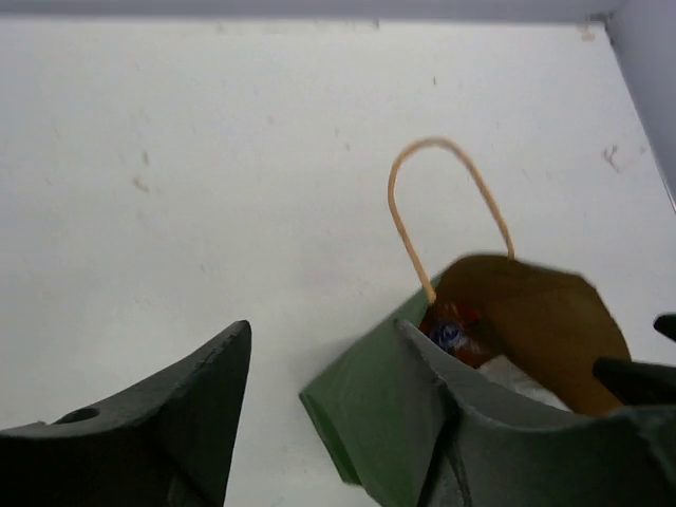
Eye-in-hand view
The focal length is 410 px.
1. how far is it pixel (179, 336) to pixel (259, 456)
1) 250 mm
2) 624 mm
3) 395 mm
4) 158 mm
4)
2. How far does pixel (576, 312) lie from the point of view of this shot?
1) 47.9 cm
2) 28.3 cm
2)
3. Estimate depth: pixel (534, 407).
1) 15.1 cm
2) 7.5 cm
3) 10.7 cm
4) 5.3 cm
2)
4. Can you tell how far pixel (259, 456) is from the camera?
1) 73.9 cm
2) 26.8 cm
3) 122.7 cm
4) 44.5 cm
4)
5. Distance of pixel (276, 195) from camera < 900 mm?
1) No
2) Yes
2)
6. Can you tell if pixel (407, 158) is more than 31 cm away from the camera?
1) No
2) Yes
2)
